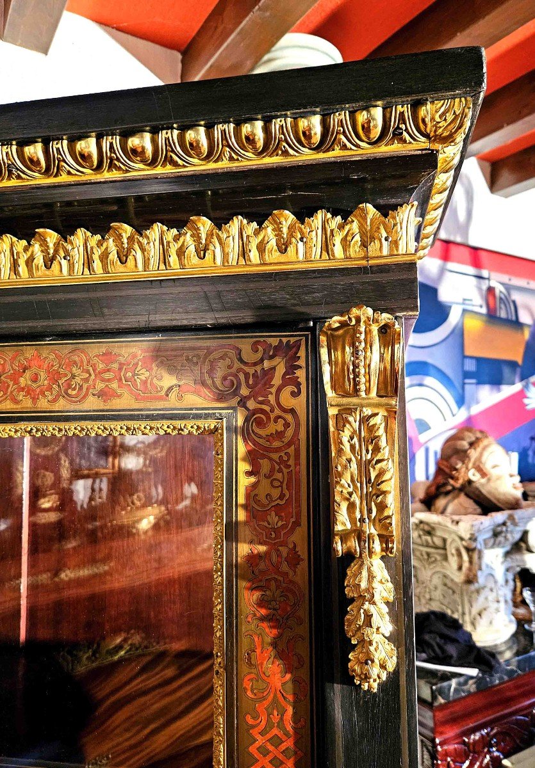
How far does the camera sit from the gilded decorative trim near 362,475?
57.3 centimetres.
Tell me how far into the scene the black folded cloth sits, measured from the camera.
140.3 centimetres.
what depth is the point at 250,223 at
60.1 centimetres.
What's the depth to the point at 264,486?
60.7 centimetres.
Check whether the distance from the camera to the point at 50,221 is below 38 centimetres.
No.
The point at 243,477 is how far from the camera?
61.1 centimetres.
